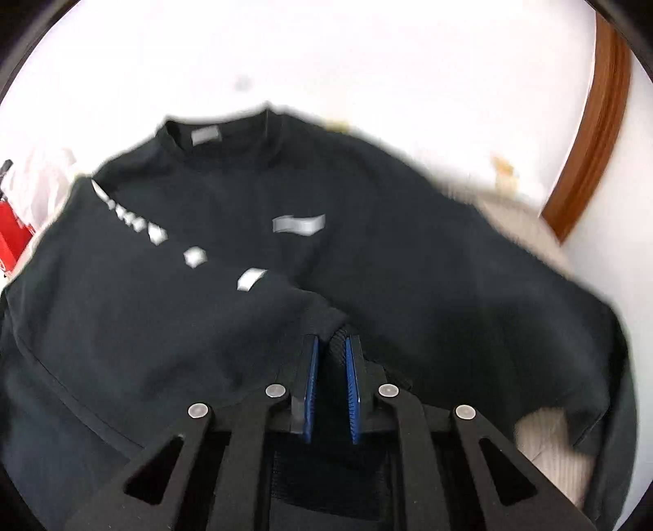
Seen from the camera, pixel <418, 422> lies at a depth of 61 mm.
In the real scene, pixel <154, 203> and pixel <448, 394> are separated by 350 mm, point to point.
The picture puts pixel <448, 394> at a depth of 141 mm.
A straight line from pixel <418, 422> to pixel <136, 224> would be 307 mm long.
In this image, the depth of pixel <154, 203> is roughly 238 mm.
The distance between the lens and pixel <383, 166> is 250 mm.
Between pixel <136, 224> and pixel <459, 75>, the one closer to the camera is pixel <136, 224>.
